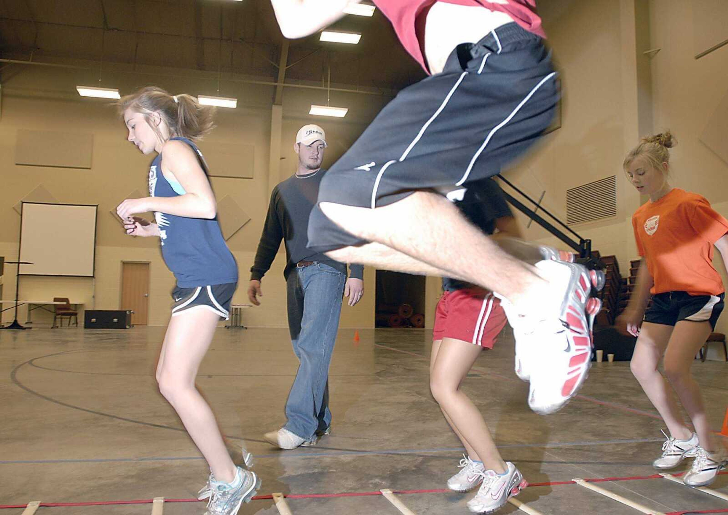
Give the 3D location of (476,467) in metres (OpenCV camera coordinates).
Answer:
(0.40, 0.74, 2.02)

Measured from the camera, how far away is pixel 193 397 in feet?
5.41

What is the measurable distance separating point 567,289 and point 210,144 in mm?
15699

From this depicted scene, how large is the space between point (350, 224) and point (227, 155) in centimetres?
1561

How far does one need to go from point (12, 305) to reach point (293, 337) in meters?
14.4

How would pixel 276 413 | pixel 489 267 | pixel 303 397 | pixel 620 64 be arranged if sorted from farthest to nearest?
pixel 620 64
pixel 276 413
pixel 303 397
pixel 489 267

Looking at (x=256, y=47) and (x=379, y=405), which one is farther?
(x=256, y=47)

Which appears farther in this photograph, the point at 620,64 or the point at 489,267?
the point at 620,64

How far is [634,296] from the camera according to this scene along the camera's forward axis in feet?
8.91

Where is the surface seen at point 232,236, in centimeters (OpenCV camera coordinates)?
(-363, -58, 1577)

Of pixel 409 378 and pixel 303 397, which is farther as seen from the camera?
pixel 409 378

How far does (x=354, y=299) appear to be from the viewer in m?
2.96

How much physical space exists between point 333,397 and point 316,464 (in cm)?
175

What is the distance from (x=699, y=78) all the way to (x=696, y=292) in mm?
7981

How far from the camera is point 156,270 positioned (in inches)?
620

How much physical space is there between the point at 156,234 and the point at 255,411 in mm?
1900

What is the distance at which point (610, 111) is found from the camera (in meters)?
10.5

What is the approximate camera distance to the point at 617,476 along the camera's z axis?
2250 millimetres

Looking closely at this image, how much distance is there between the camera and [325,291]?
2.82 meters

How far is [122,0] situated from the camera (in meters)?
13.4

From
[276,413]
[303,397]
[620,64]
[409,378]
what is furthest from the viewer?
[620,64]

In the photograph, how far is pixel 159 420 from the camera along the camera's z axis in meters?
3.18

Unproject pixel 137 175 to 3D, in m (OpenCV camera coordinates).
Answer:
(-6.13, -2.21, 15.55)
